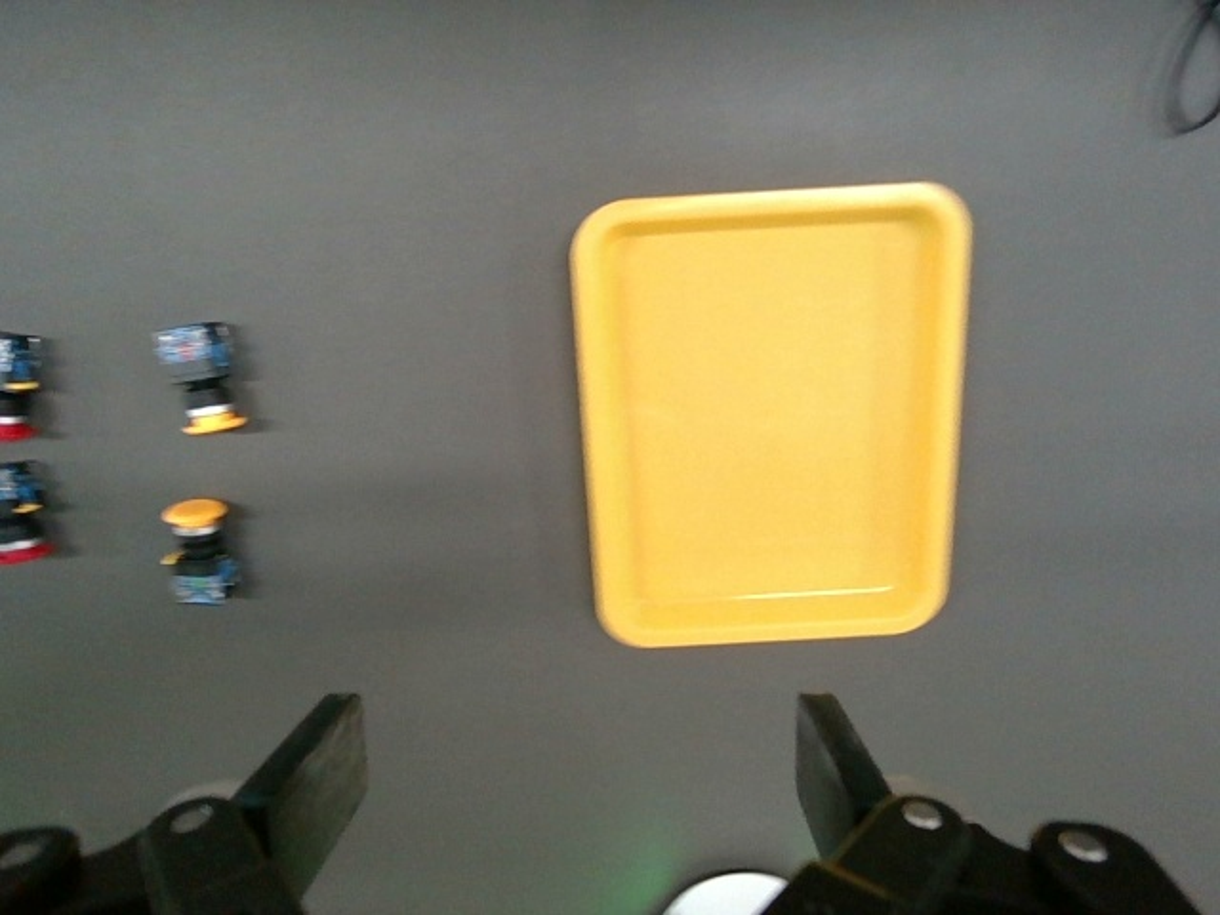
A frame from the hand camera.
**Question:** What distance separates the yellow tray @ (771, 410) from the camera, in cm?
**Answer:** 55.4

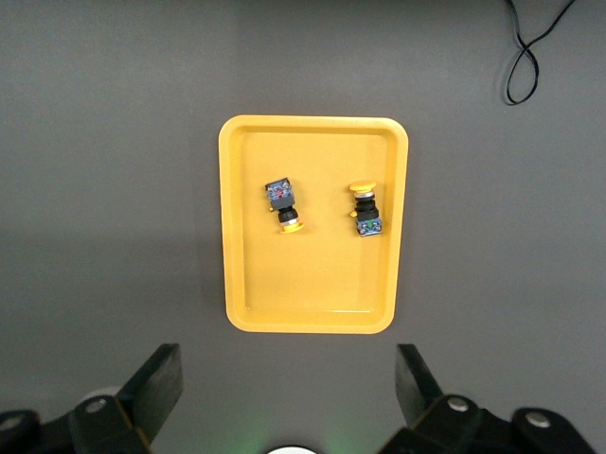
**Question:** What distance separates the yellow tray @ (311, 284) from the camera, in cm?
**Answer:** 59.8

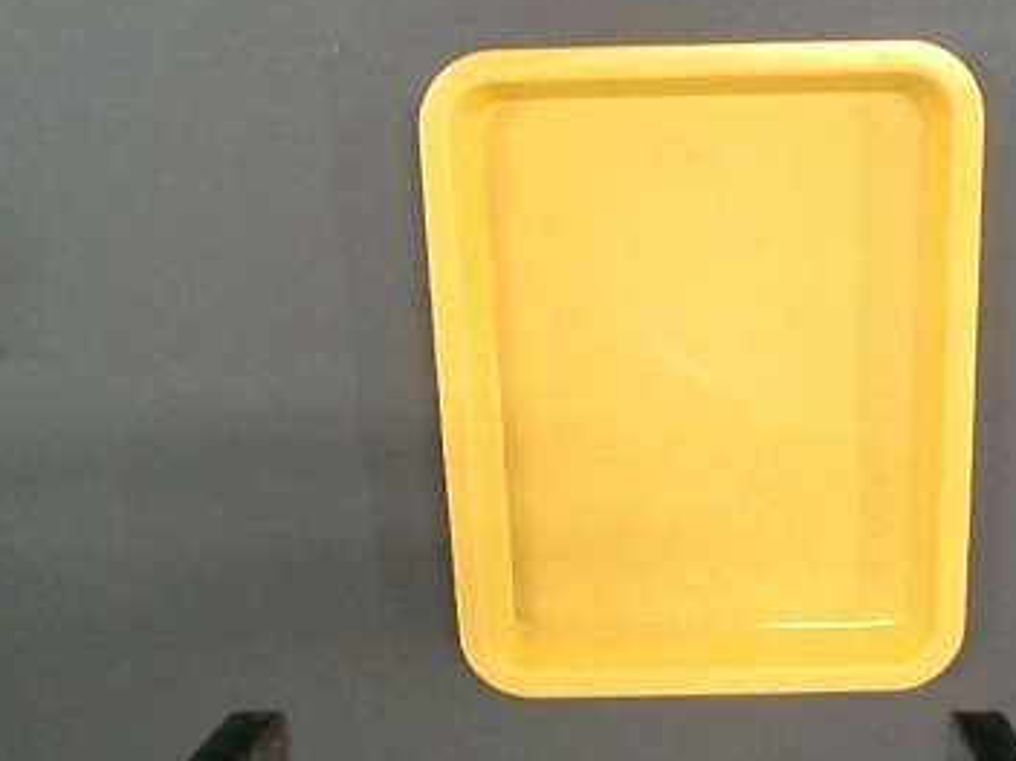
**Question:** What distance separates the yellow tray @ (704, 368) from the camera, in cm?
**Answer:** 58.2

